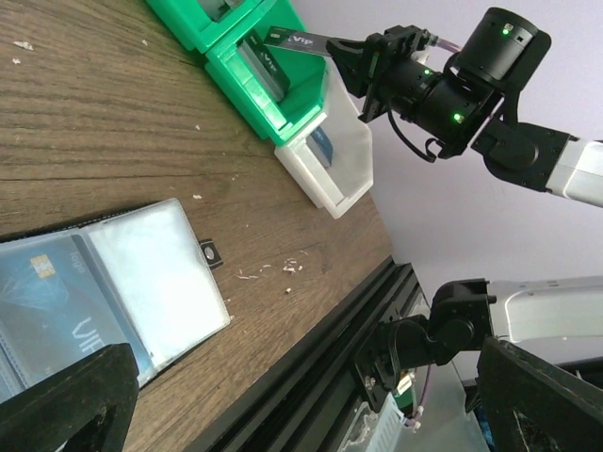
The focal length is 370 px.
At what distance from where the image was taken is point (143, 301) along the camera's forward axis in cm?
22.2

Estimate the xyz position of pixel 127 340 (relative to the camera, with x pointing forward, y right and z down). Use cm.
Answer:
(20.3, -9.9, 6.2)

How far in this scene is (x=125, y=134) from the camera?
272mm

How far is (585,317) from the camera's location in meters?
0.368

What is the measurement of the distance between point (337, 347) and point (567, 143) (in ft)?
1.003

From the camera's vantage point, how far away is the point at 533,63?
0.342m

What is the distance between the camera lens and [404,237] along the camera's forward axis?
768 millimetres

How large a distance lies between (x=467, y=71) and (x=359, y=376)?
335 mm

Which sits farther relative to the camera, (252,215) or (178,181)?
(252,215)

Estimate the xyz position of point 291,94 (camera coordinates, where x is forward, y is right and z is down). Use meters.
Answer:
(0.499, -0.019, -0.182)

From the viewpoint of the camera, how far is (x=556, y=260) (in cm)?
67.0

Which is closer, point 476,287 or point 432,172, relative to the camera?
point 476,287

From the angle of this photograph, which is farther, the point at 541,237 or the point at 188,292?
the point at 541,237

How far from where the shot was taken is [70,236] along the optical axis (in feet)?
0.650

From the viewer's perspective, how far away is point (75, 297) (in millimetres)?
188

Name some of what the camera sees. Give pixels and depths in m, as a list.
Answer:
- dark card [294,40]: 0.453 m

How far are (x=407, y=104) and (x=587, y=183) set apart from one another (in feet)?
0.610

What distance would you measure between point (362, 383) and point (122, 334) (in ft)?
0.932
